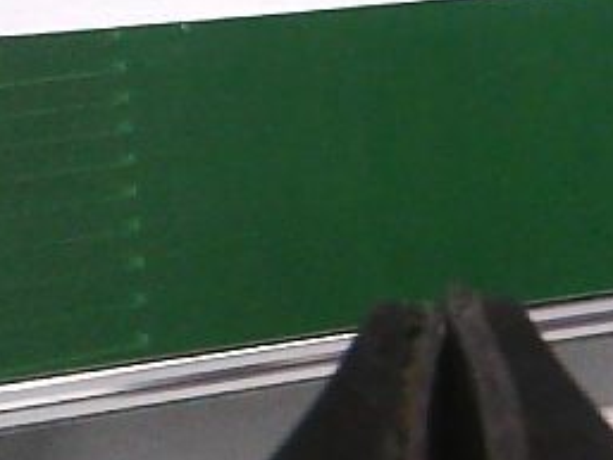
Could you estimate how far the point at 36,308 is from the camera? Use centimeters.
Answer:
Approx. 36.5 cm
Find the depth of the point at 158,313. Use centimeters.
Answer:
Approx. 36.3 cm
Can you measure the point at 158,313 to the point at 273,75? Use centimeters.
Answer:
Approx. 10.8 cm
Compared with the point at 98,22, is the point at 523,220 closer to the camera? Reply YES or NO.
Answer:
YES
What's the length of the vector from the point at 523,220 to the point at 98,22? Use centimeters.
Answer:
Approx. 24.9 cm
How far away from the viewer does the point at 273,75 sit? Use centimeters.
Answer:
Approx. 42.7 cm
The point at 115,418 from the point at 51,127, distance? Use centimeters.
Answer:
Approx. 10.2 cm
